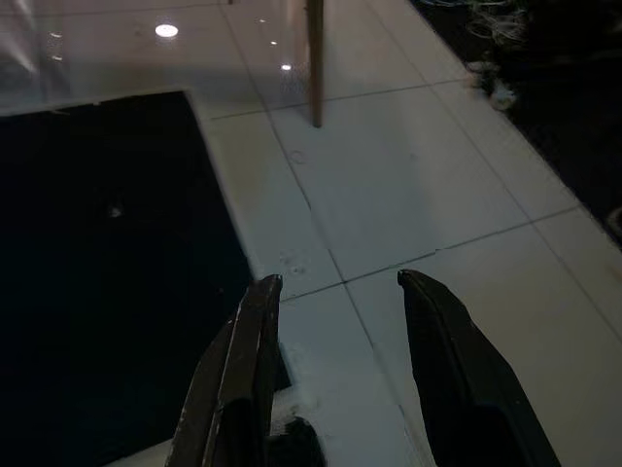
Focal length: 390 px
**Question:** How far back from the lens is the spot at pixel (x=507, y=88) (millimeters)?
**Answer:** 1245 mm

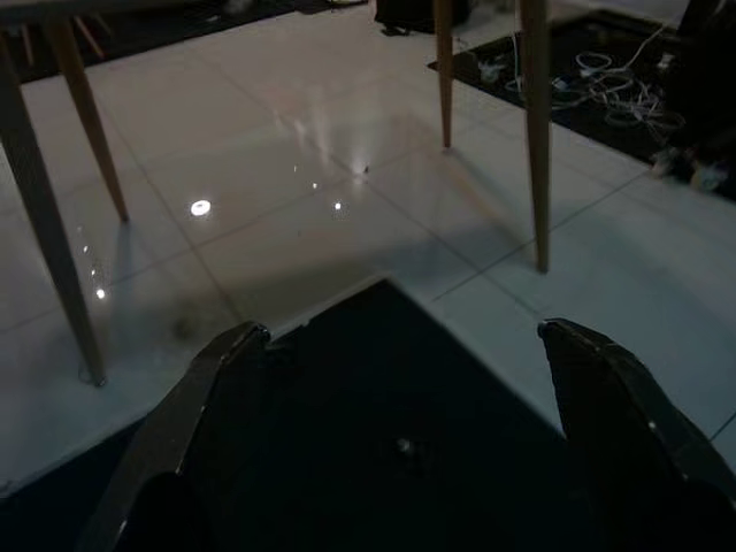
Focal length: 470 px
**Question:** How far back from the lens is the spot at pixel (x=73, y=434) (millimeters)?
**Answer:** 889 mm

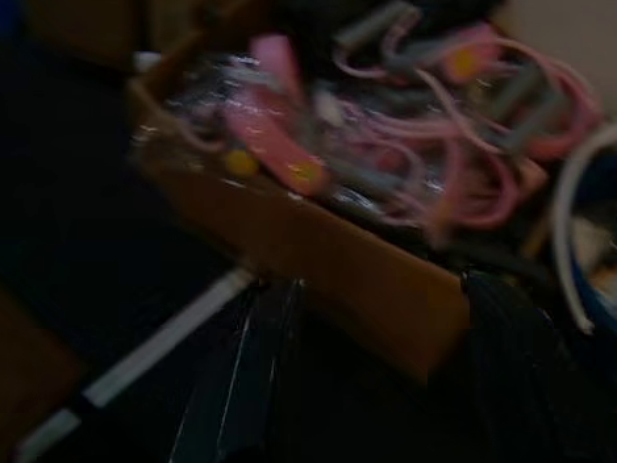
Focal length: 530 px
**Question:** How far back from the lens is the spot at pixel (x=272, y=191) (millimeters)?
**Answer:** 583 mm

